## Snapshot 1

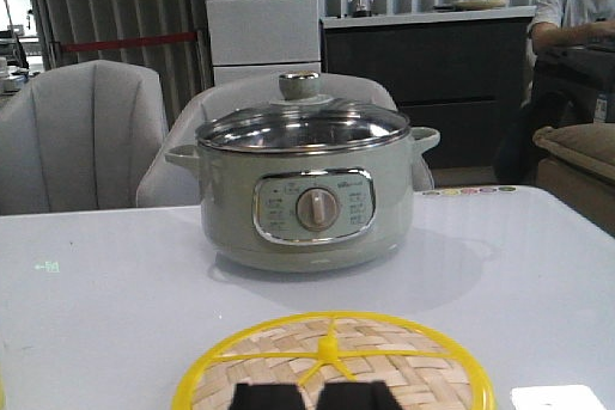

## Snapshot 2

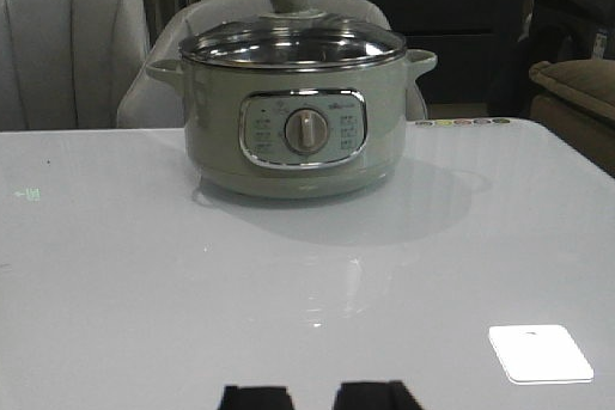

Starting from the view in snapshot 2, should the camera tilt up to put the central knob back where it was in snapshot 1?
Yes.
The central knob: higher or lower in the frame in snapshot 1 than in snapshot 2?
Lower.
